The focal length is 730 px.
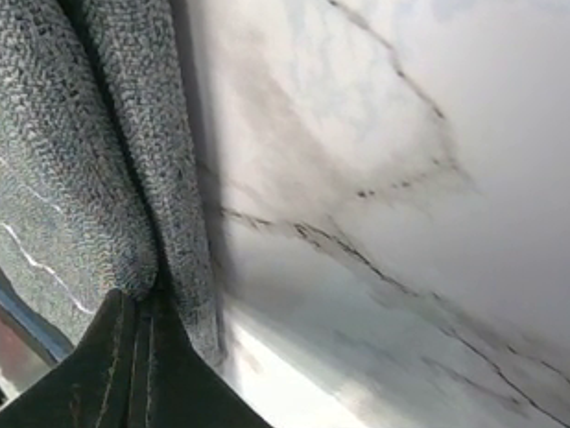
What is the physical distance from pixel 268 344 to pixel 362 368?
0.029 m

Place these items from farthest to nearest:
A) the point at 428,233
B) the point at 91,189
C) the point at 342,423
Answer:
the point at 342,423 > the point at 91,189 > the point at 428,233

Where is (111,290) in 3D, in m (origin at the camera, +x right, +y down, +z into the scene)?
(-0.033, 0.014, 0.133)

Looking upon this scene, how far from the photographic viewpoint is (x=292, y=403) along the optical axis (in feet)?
0.556

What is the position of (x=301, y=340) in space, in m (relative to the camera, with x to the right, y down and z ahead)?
(0.003, 0.024, 0.140)

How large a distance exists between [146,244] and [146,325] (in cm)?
1.4

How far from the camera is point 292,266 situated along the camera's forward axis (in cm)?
12.0

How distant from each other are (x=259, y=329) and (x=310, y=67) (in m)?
0.080

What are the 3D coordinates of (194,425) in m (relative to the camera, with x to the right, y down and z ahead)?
(-0.010, 0.024, 0.081)

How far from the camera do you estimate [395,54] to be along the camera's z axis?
7.3 cm

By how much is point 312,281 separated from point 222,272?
0.093ft

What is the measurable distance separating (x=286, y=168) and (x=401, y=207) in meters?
0.018

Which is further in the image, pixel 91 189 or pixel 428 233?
pixel 91 189

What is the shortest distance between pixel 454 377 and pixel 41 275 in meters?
0.149

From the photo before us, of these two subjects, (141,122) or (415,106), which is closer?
(415,106)

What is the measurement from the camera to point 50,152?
0.105 m

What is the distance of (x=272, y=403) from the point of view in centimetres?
17.9

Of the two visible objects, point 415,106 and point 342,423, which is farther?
point 342,423

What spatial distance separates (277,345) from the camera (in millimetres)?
150

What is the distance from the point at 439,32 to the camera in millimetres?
67

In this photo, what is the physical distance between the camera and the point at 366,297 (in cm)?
11.1

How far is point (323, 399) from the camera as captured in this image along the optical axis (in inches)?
6.03

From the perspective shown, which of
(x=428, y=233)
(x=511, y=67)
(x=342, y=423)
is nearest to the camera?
(x=511, y=67)
